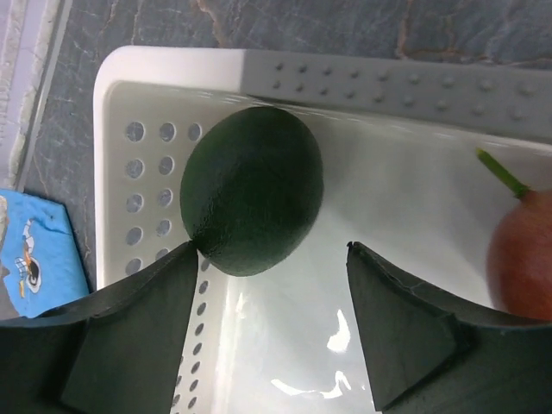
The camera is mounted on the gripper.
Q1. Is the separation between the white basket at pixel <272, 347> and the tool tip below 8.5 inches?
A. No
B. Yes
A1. B

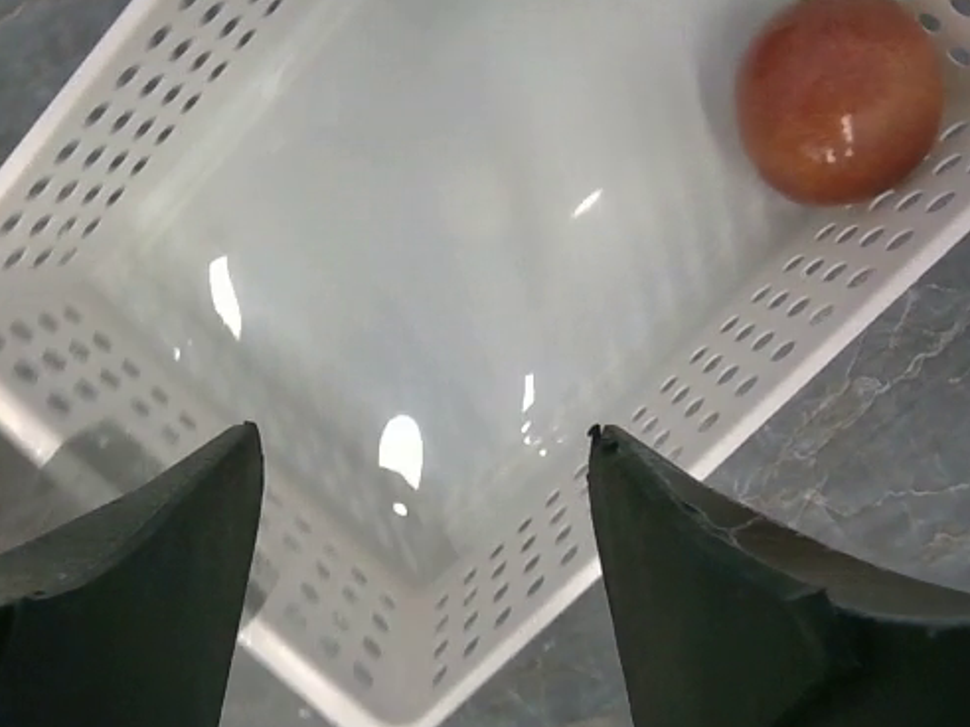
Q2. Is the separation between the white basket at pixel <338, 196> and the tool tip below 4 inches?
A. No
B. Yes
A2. A

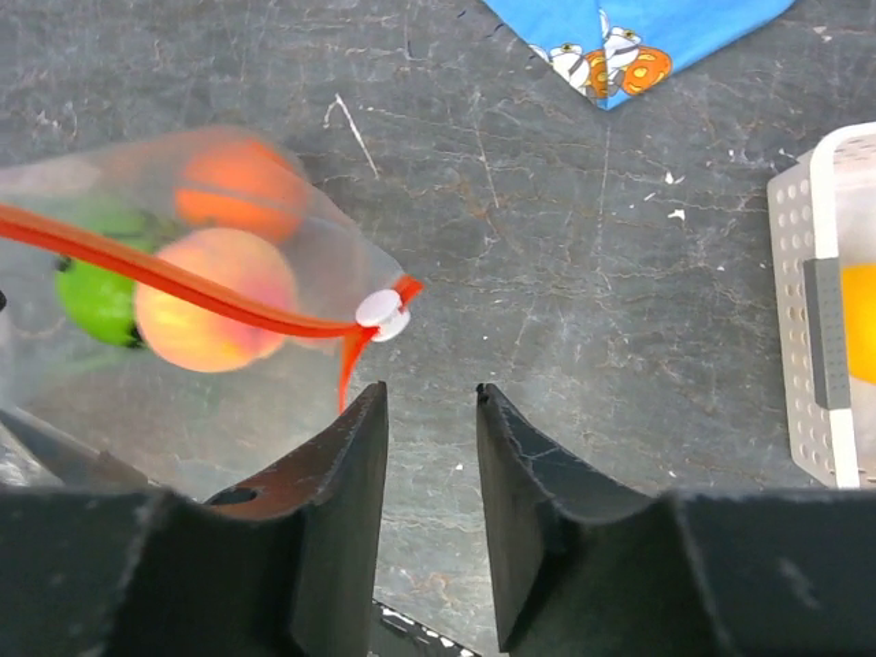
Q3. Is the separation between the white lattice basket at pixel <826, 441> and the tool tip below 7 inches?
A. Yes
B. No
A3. B

